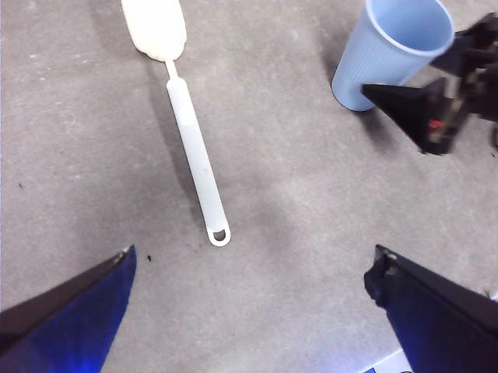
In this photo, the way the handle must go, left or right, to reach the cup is right.
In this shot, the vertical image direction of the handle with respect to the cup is down.
